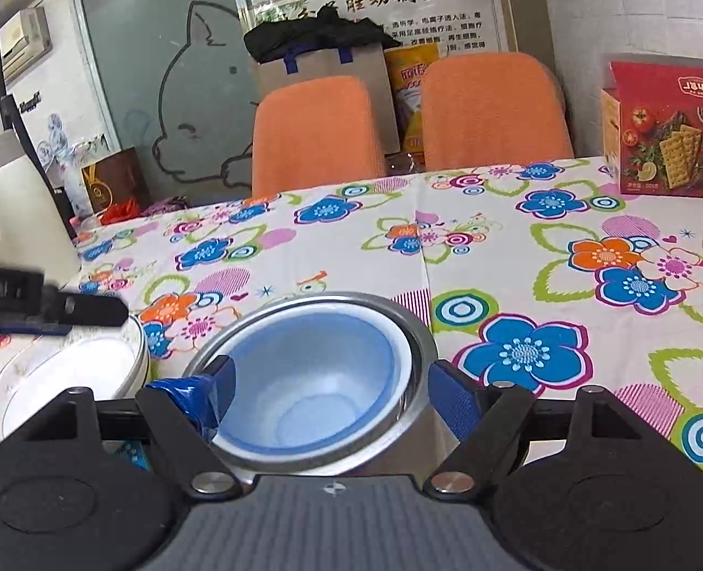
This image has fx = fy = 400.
Prompt: How far would I have to move to get from the plate seen at x=73, y=372 to point x=26, y=341 in a straight line?
Response: Close to 18.3 cm.

Prompt: Is it the case that point x=472, y=0 lies farther from the camera than the steel bowl seen at x=419, y=344? Answer yes or no.
Response: yes

Prompt: Which of these is closer to the viewer: the plate seen at x=73, y=372 or point x=26, y=341?
Response: The plate seen at x=73, y=372, I think.

Prompt: point x=675, y=358 or point x=576, y=407 nearer to camera
Response: Should be point x=576, y=407.

Prompt: Range to point x=556, y=543?
Response: Close to 4.1 cm.

